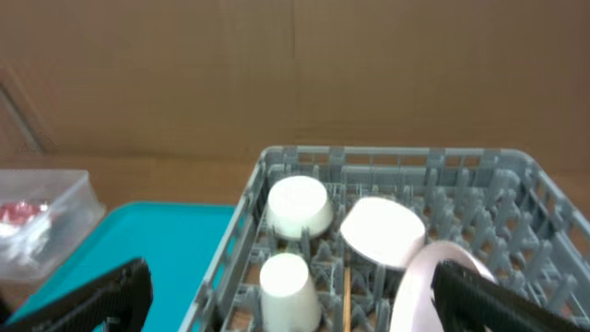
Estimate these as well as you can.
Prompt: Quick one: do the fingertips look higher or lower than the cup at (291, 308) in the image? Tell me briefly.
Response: In the image, the fingertips appear higher than the cup at (291, 308).

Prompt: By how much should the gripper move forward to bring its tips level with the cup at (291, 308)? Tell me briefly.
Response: Around 6.6 inches forward.

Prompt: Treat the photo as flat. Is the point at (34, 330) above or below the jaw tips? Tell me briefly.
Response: The point at (34, 330) appears below the jaw tips in the photo.

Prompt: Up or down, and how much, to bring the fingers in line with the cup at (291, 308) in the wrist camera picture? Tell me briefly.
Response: Approximately 8.5 inches down.

